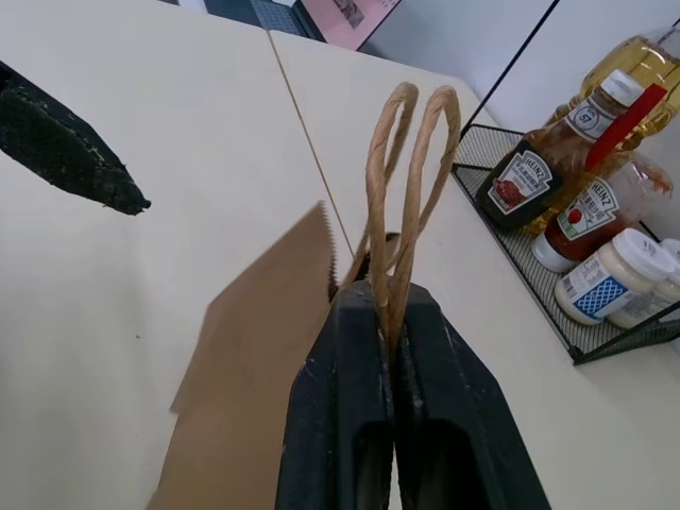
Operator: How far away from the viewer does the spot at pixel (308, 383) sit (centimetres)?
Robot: About 6.3cm from the camera.
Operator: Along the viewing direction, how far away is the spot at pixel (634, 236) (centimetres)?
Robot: 41.4cm.
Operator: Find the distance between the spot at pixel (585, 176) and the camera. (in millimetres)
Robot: I'd say 452mm.
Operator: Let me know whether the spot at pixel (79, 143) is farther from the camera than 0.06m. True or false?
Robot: True
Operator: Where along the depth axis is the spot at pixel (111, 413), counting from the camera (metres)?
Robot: About 0.227m from the camera.
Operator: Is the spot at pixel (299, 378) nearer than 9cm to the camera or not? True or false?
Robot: True
